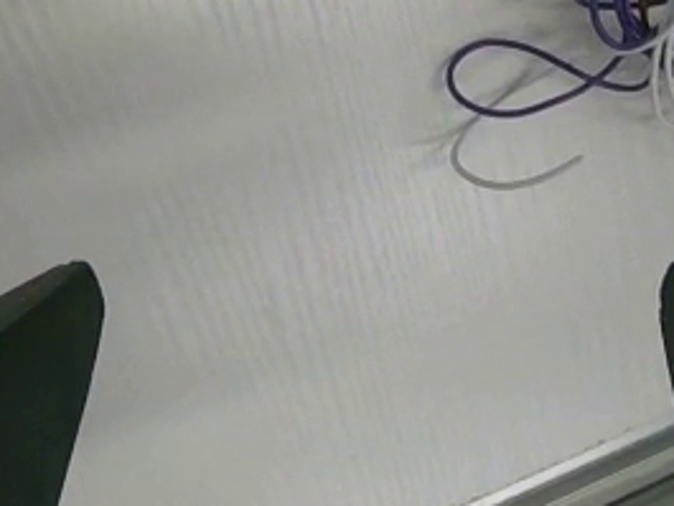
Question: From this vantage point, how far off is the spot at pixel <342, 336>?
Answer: 10.8 in

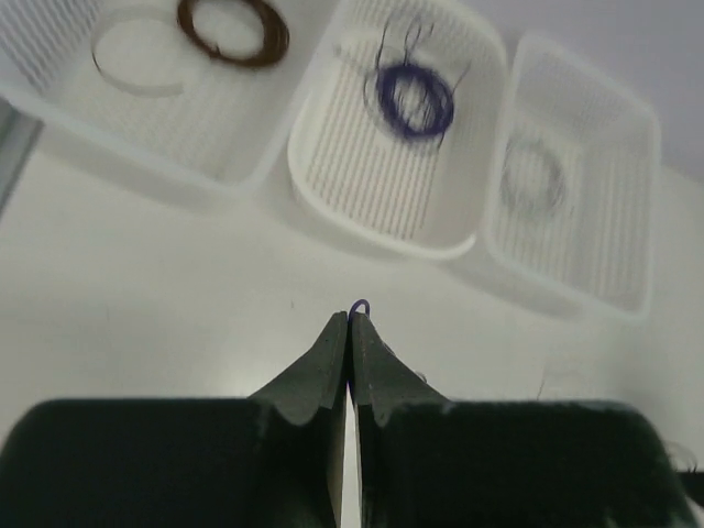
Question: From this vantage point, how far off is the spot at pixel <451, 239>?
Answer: 20.4 in

